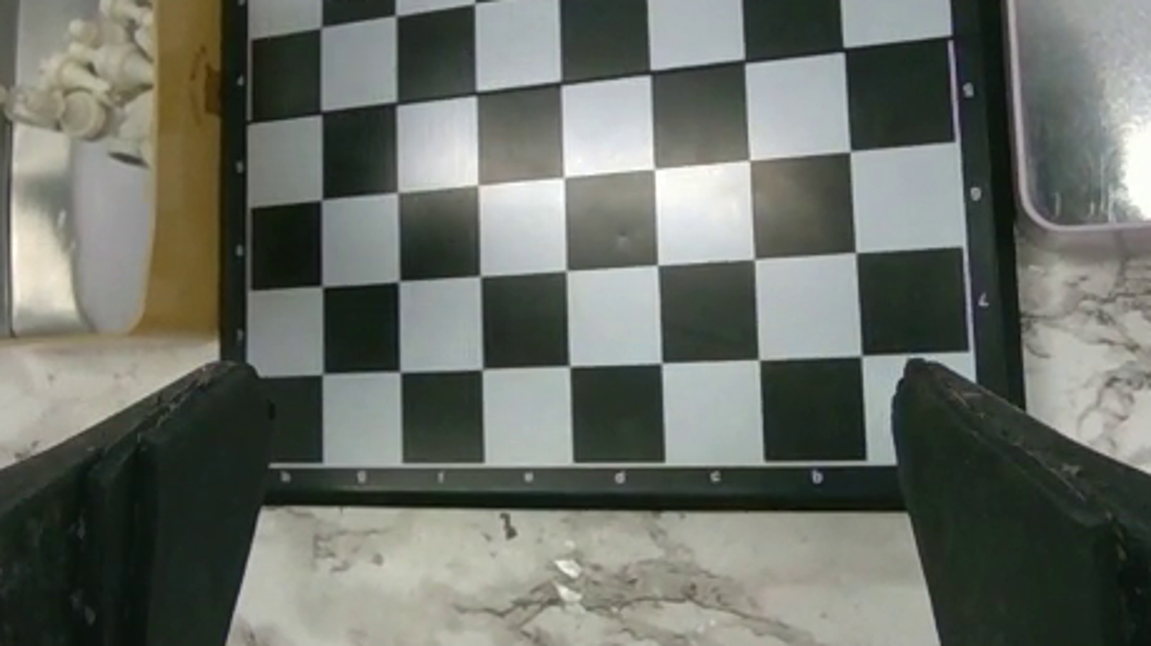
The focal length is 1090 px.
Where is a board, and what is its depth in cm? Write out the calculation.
Location: (619, 186)
Edges: (227, 102), (1000, 70)
Apparent size = √((1000 − 227)² + (102 − 70)²) = 774 px
Real size ≈ 27.6 cm
Depth = focal length × real size / apparent size = 1090 × 27.6 / 774 = 38.9 cm
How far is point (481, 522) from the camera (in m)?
0.381
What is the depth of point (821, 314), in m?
0.334
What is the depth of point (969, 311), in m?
0.320
